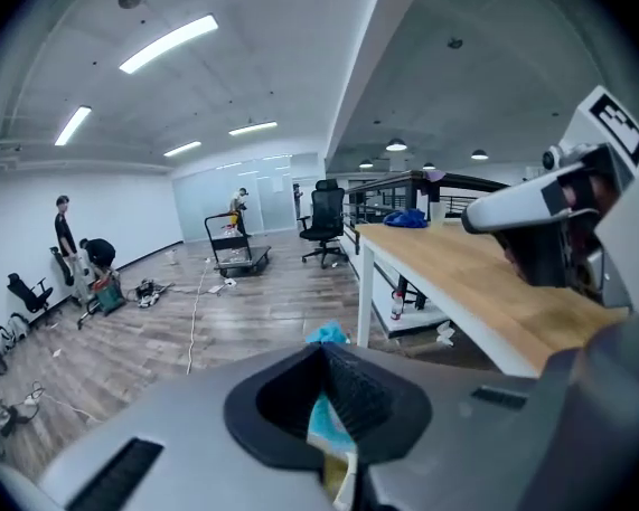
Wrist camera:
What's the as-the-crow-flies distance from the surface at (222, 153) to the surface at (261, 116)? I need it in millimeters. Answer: 1686 mm
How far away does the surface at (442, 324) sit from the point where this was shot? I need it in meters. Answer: 0.98 m
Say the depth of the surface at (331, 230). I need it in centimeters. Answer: 220 cm
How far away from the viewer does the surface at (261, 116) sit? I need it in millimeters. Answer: 3827 mm
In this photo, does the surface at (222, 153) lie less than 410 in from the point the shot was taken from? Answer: yes
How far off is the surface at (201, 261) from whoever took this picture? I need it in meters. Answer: 2.90 m
